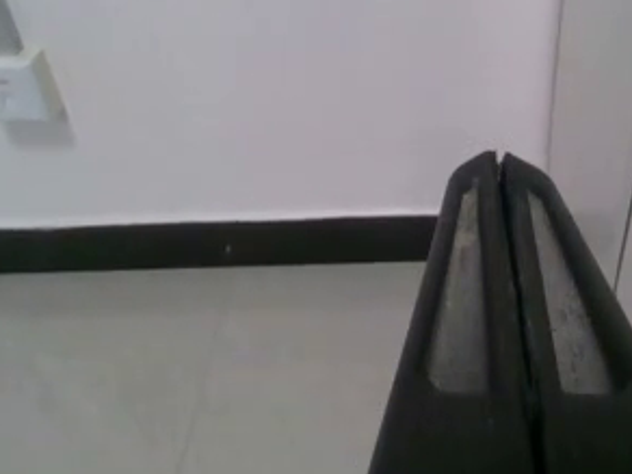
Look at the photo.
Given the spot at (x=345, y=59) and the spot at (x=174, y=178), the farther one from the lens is the spot at (x=174, y=178).
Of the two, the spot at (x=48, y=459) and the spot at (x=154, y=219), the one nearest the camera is the spot at (x=48, y=459).
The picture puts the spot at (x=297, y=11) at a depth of 0.690 metres.
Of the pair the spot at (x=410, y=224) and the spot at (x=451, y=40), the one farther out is the spot at (x=410, y=224).
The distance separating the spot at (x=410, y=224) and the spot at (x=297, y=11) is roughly 0.278 metres.
